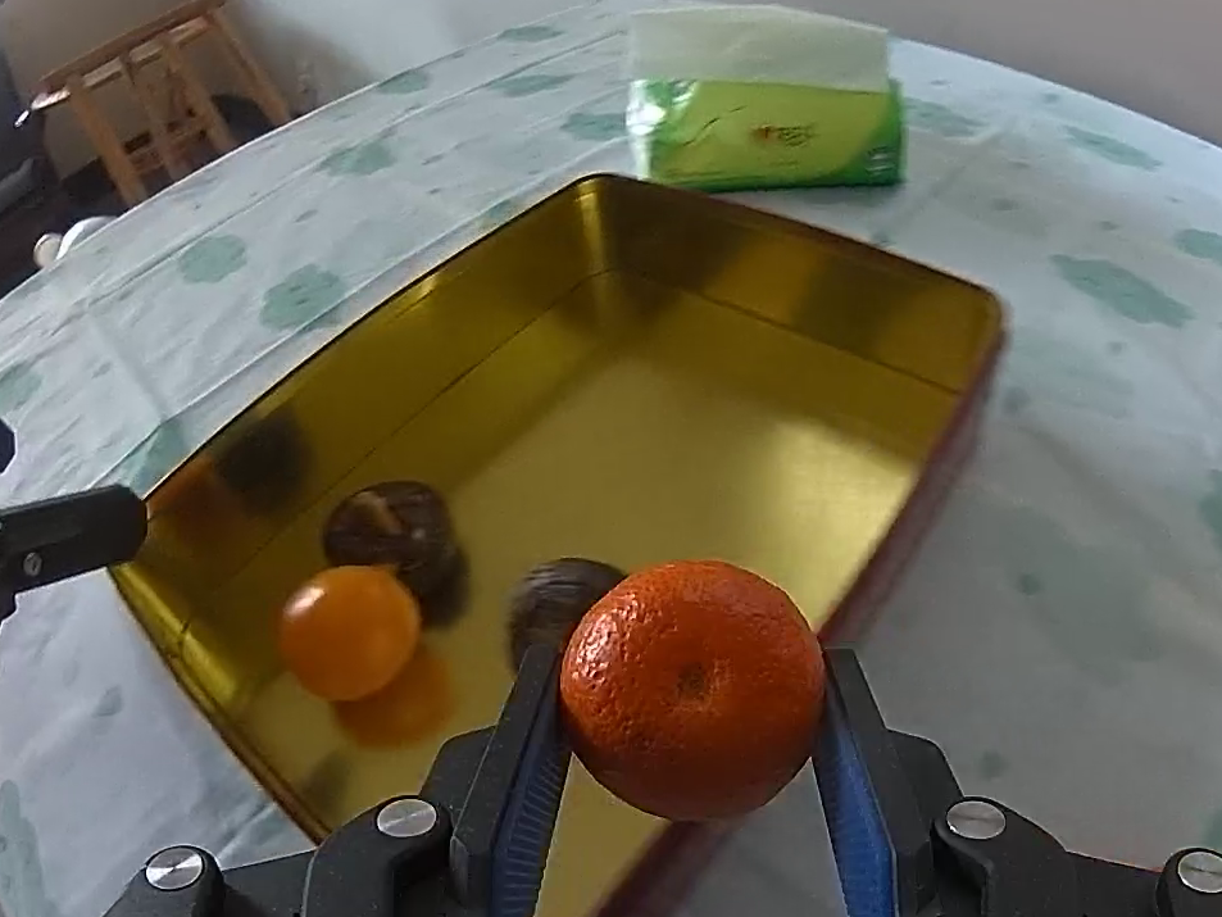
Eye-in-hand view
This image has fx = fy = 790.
Operator: i wonder if the mandarin located at <690, 686> is wider than 90 millimetres
Robot: nope
Operator: The mandarin located at <690, 686> and the gold tray located at <812, 312>: distance?
Robot: approx. 210 millimetres
Operator: From the camera's point of view, which is nearer: the gold tray located at <812, 312> or the mandarin located at <690, 686>?
Robot: the mandarin
